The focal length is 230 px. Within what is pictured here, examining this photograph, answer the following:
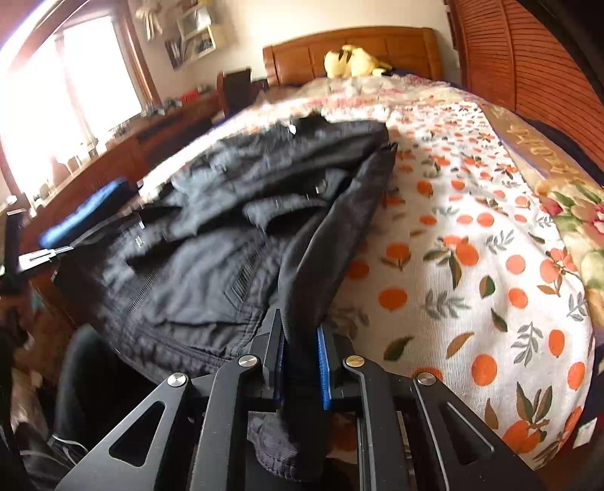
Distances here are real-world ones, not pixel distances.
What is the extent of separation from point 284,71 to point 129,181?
1.487m

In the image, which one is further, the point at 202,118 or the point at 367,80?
the point at 202,118

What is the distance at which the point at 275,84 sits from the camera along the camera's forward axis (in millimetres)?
1590

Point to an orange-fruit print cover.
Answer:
(471,272)

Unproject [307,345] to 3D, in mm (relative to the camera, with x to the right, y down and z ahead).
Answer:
(3, 39, 99)

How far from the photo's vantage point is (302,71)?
4.772 feet

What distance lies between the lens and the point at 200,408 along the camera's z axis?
0.201ft

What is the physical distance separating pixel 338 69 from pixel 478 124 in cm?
130.8

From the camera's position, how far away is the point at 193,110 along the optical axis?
149.6 centimetres

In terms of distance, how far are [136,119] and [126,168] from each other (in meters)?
0.664

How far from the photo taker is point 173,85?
1569 millimetres

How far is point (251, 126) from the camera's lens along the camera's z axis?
0.685 meters

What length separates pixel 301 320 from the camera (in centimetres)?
10.3

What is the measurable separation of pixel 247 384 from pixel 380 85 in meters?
1.588

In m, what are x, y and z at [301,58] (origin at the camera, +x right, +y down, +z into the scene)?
(-0.005, -1.633, 1.383)

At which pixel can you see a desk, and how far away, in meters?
(158,128), 1.249 meters

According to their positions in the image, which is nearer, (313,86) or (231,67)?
(313,86)

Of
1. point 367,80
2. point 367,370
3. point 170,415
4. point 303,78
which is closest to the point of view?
point 170,415

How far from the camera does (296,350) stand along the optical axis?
3.81 inches
